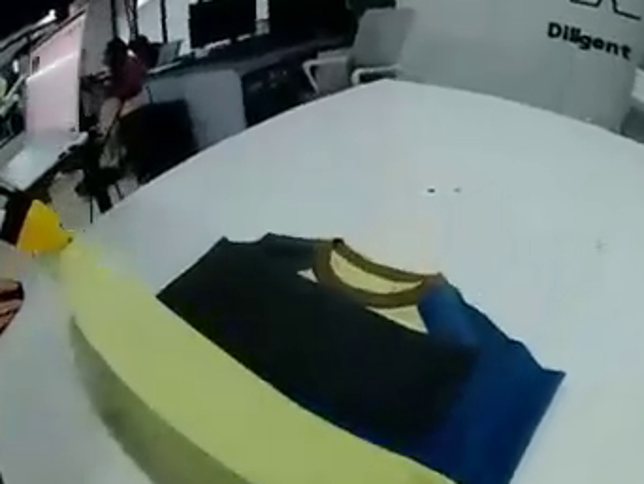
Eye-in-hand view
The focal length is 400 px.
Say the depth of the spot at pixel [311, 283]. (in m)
0.374 meters

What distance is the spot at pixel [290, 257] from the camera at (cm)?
41.4 centimeters

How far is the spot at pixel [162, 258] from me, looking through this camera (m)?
0.465 meters

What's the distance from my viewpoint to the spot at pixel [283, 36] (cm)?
277.4 centimeters

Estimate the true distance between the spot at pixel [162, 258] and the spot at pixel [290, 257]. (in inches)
6.8 inches

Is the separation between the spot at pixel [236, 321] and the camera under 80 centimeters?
yep

